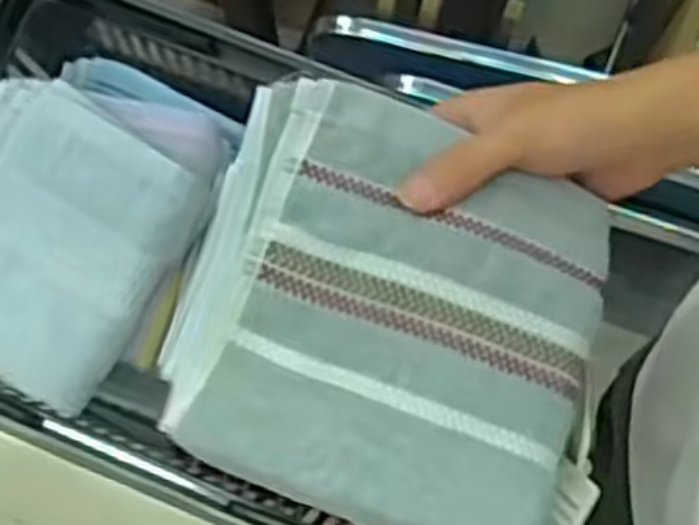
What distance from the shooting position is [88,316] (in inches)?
28.11

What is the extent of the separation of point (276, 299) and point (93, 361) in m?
0.273

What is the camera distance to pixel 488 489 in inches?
17.69

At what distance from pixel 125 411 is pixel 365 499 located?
0.541 meters

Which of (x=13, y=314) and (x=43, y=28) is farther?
(x=43, y=28)

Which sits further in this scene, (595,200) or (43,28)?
(43,28)

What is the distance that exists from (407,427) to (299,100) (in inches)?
5.99

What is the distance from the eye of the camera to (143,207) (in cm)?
72.3

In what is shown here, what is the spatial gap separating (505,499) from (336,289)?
0.375 ft

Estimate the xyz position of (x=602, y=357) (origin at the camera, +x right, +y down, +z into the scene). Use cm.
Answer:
(36.3, 13.5, 153.8)

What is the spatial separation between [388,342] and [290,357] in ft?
0.149

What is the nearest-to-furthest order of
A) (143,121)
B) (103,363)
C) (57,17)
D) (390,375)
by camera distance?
(390,375) < (103,363) < (143,121) < (57,17)

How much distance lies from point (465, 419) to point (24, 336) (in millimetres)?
371

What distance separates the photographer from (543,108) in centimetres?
47.6

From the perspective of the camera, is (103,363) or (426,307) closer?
(426,307)

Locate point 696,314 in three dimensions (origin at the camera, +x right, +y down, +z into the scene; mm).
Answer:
(192, 29, 594)

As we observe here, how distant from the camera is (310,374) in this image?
1.561ft

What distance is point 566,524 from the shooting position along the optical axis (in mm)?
489

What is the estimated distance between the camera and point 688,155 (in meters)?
0.489

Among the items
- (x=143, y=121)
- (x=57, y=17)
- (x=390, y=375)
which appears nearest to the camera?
(x=390, y=375)

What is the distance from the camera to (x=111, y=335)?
71.6 centimetres

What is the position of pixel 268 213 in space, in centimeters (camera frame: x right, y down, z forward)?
(-3.6, -2.2, 47.9)

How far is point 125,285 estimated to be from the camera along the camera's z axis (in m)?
0.725
